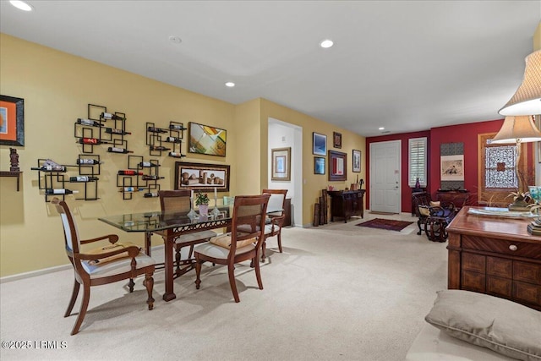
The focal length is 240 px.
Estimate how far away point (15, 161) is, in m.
2.646
